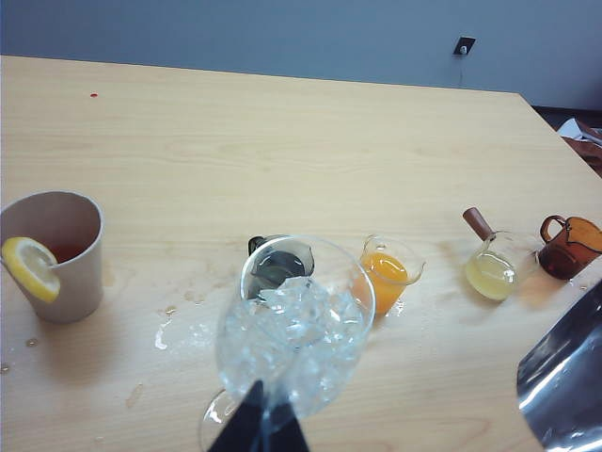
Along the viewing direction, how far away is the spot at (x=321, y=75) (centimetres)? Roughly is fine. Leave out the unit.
206
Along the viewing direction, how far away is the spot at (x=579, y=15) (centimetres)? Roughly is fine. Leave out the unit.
225
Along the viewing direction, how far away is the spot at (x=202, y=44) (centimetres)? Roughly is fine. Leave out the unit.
176
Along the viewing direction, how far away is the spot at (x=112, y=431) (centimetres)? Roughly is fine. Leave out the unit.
32
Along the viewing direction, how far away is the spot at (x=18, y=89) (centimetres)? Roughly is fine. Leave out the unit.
54
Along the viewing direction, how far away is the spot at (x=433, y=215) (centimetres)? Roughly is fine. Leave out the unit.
57
